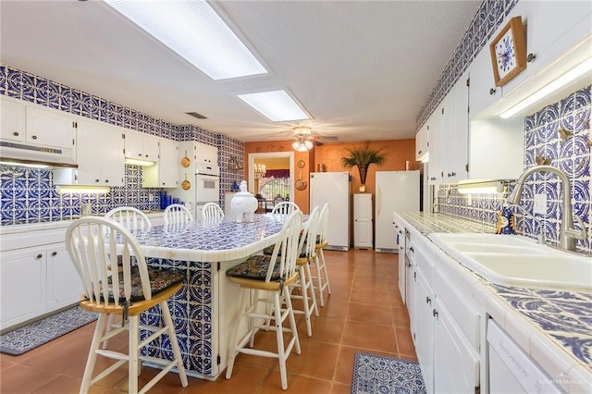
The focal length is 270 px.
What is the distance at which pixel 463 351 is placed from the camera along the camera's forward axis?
896mm

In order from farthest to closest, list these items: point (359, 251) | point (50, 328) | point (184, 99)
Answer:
point (359, 251) > point (184, 99) > point (50, 328)

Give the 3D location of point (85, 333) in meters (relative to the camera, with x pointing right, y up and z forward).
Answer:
(-1.79, -1.16, 2.26)

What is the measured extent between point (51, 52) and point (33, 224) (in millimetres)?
1547

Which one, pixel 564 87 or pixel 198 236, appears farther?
pixel 198 236

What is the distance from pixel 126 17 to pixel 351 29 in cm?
157

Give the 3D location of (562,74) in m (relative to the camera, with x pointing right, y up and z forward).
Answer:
(1.03, 0.47, 1.03)

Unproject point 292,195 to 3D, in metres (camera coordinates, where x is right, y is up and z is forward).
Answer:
(-0.07, 0.03, 5.99)

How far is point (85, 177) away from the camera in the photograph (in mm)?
3094

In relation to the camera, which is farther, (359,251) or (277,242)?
(359,251)

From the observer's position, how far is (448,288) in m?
1.08

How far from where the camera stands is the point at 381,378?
5.55 ft

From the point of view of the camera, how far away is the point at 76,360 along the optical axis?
6.19ft

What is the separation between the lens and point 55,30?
1.97 meters

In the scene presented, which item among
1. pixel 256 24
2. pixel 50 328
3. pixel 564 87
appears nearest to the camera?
pixel 564 87

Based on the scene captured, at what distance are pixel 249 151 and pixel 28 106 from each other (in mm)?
4031

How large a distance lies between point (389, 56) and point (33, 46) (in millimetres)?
2979

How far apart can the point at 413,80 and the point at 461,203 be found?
1369mm

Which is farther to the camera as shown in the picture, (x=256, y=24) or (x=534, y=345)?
(x=256, y=24)

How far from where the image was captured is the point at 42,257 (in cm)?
251

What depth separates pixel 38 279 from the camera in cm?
247

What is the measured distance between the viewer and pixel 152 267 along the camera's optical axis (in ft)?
5.87

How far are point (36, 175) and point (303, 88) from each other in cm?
302
